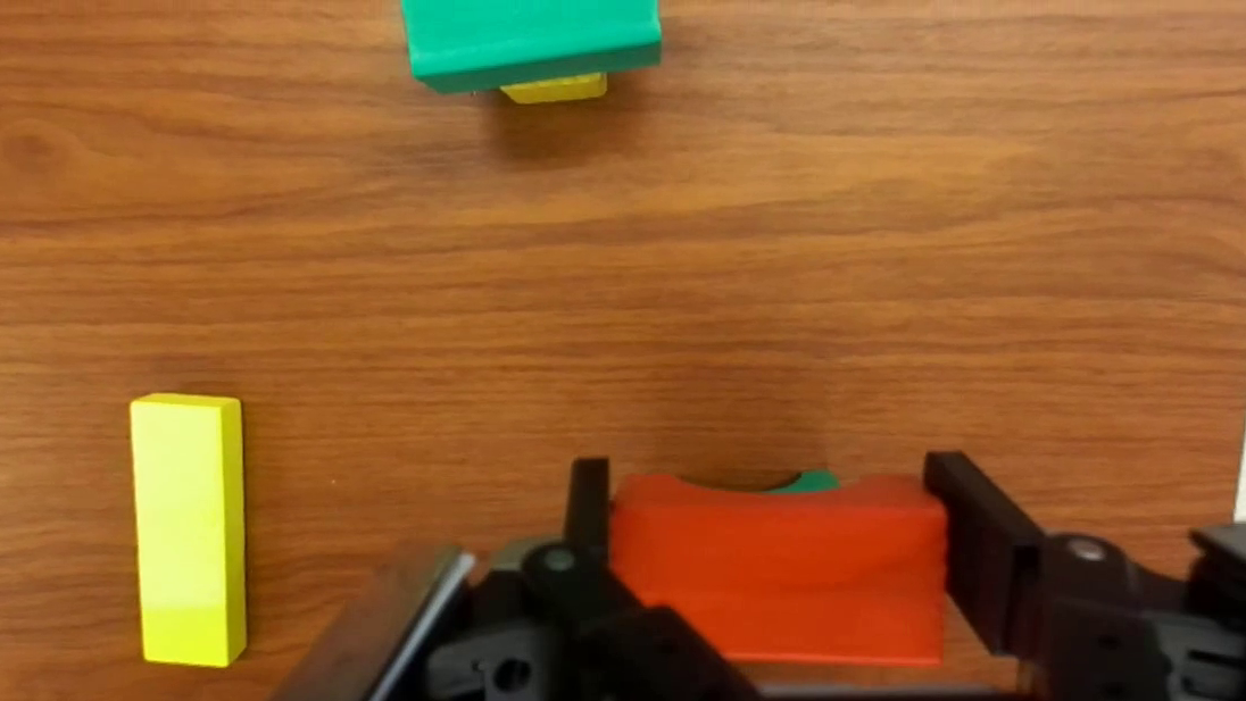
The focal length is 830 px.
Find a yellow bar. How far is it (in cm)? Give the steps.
Position in the image: (182, 424)
Endpoints: (184, 395), (196, 664)
Size in pixels = √((196 - 184)² + (664 - 395)²) = 269 px
Actual size ≈ 9.4 cm
Depth = focal length · actual size / size in pixels = 830 · 9.4 / 269 = 29.0 cm
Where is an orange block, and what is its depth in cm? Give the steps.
Position in the image: (798, 575)
Endpoints: (775, 661), (778, 495)
Size in pixels = √((778 - 775)² + (661 - 495)²) = 166 px
Actual size ≈ 3.1 cm
Depth = focal length · actual size / size in pixels = 830 · 3.1 / 166 = 15.5 cm
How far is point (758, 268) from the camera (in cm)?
26.7
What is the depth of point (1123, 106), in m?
0.252
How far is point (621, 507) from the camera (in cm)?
15.7
